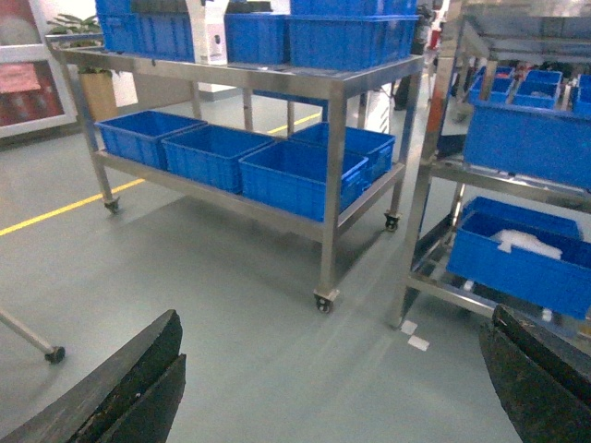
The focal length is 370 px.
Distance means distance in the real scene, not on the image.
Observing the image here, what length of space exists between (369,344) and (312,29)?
45.66 inches

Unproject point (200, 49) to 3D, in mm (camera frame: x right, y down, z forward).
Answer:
(-383, -680, 1387)

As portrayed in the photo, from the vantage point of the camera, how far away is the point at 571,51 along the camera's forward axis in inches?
44.70

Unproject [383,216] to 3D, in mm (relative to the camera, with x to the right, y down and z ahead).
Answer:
(471, -87, 2201)

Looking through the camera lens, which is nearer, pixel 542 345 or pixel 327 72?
pixel 542 345

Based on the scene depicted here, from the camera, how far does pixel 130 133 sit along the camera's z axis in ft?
5.80

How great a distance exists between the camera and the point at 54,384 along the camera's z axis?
1.22 m

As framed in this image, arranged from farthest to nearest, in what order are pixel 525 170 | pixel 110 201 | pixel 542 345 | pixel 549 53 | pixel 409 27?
pixel 110 201
pixel 409 27
pixel 549 53
pixel 525 170
pixel 542 345

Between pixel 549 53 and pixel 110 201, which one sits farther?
pixel 110 201

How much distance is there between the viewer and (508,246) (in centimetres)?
117.6

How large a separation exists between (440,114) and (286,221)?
0.65m

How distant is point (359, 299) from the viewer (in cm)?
158.9

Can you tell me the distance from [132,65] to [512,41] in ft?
4.60

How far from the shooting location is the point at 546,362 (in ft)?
0.27

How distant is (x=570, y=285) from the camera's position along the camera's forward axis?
1112mm

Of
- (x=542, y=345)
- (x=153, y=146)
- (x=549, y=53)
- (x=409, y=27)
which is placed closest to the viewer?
(x=542, y=345)

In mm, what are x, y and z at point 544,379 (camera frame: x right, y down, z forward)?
(53, 33, 83)

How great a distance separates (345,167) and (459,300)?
2.285 feet

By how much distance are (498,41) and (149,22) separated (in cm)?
134.0

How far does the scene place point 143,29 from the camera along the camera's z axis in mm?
1588

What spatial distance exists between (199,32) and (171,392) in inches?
59.85

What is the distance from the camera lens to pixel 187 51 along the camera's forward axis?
1.49m

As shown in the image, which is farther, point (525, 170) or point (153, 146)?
point (153, 146)
